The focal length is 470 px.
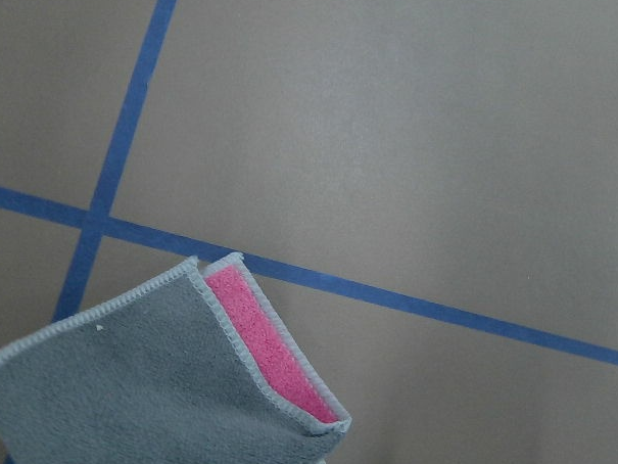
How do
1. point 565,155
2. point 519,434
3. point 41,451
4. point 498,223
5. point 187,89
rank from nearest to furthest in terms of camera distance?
point 41,451 → point 187,89 → point 519,434 → point 498,223 → point 565,155

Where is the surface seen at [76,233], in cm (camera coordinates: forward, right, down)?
(23.9, -11.7, 0.1)

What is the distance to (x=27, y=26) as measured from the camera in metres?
0.25

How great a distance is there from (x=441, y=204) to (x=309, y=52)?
0.13m

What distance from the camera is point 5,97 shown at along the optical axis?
24.2 cm

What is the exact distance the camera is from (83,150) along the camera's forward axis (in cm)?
24.9

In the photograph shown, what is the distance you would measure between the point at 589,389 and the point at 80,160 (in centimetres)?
34.9

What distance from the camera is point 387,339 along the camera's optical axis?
280 mm

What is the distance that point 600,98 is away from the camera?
383mm

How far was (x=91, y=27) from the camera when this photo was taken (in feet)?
0.86

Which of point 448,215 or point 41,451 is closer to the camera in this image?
point 41,451

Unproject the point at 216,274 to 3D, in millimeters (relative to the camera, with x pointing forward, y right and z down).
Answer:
(253, -49, 23)

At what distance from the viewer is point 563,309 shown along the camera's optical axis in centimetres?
32.6

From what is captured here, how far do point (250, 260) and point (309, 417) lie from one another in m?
0.09

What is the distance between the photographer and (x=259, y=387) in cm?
24.1

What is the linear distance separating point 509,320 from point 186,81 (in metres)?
0.25

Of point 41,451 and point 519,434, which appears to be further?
point 519,434

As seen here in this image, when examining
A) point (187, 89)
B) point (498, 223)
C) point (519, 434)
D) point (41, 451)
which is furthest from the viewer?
point (498, 223)

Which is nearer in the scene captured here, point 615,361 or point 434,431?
point 434,431

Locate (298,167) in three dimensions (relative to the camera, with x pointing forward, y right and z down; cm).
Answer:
(28.6, -0.6, -3.9)

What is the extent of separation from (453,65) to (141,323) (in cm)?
27.1

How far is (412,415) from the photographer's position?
0.28 meters
